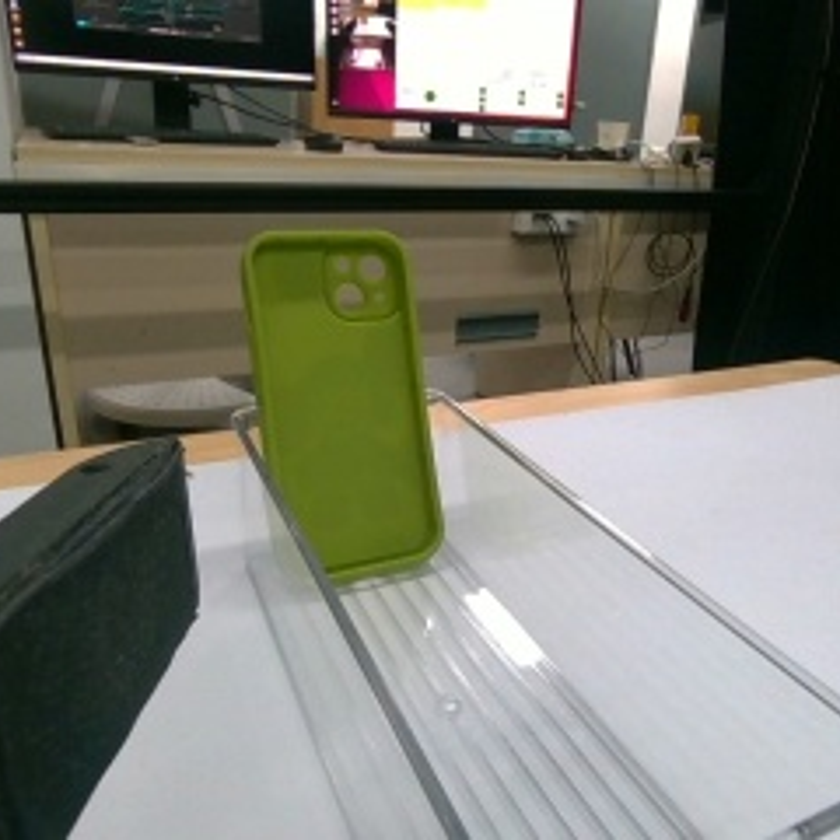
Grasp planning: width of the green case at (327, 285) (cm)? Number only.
7.3
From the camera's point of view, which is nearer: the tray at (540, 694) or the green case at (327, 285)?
tray
